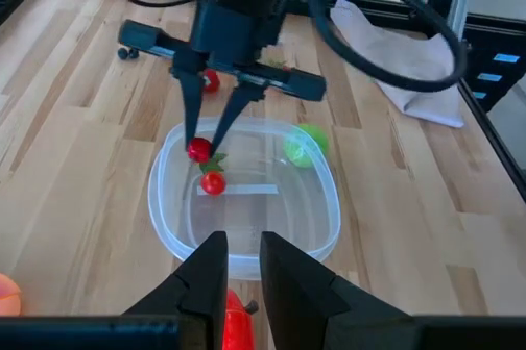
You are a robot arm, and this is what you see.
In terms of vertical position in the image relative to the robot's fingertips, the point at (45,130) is further up.
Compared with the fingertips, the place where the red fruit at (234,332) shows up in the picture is lower.
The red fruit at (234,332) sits 16.2 centimeters from the gripper's fingertips.
